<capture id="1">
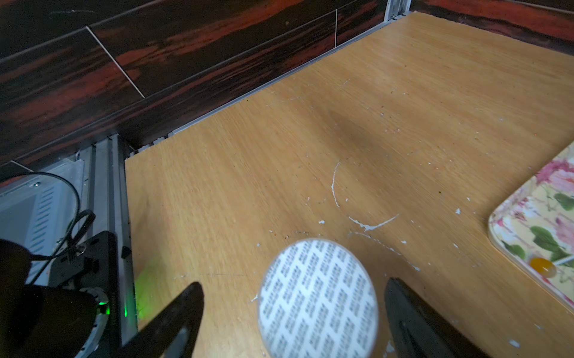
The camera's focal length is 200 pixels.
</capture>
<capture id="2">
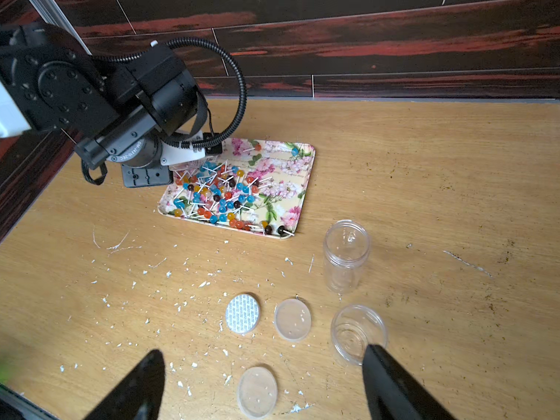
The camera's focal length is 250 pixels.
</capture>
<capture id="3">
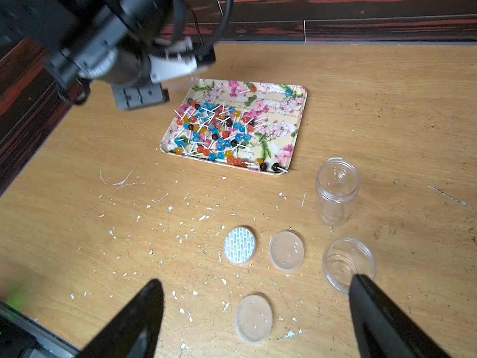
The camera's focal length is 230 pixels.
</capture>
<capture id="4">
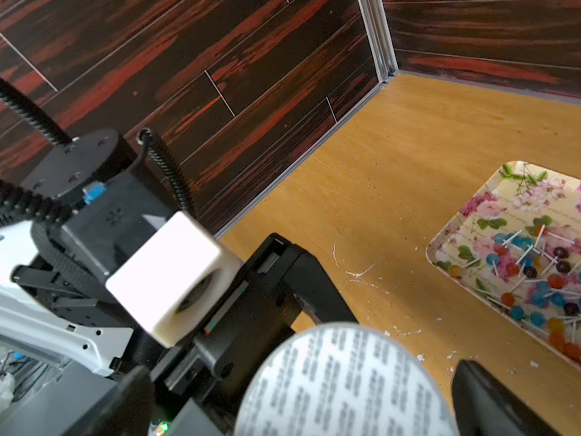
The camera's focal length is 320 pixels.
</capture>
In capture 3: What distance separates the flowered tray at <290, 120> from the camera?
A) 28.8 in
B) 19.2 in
B
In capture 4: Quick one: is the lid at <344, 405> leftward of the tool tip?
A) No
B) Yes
A
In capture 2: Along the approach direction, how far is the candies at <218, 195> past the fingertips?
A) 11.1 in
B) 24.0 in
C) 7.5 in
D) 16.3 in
D
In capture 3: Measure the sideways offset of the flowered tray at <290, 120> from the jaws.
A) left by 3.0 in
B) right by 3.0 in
B
